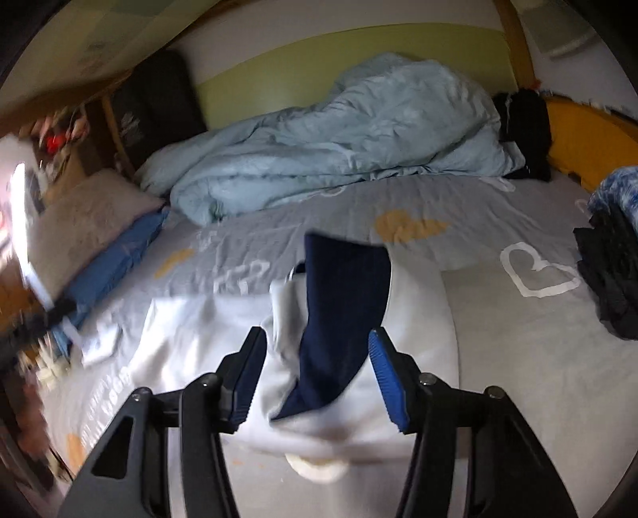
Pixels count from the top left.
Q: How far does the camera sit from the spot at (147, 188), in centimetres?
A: 79.0 centimetres
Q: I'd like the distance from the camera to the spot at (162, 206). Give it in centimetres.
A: 87.0 centimetres
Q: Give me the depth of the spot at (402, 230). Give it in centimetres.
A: 42.0 centimetres
